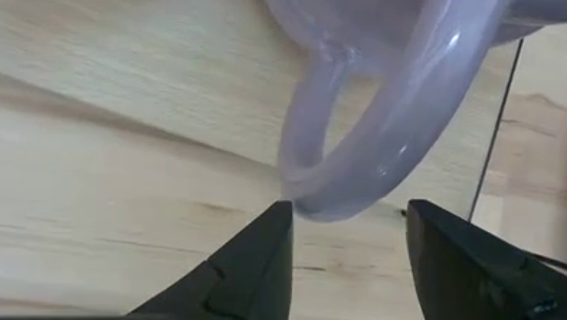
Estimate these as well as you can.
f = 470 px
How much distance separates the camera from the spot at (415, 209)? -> 0.100 m.
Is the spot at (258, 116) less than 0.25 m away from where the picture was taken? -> Yes
